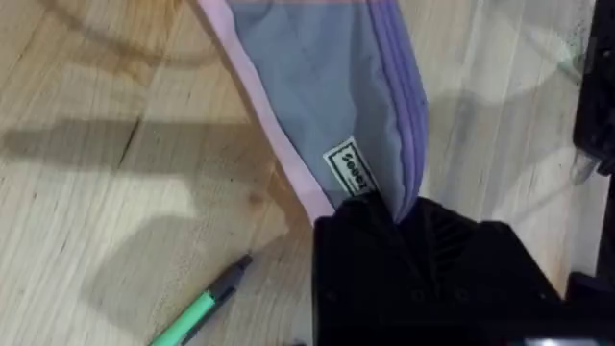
Of the bag @ x=327, y=86 and the spot at x=209, y=236, the camera is farther from the spot at x=209, y=236.
Relative to the camera, the spot at x=430, y=98 sits at a depth of 30 centimeters.
The spot at x=306, y=189 appears at a camera distance of 21 centimeters.
Depth-wise, the spot at x=447, y=183 exceeds the spot at x=314, y=17 by 13 centimeters.
From the lens, the spot at x=281, y=123 is about 19 centimeters away.
Measured from the camera, the spot at x=258, y=59 is 20 centimeters away.
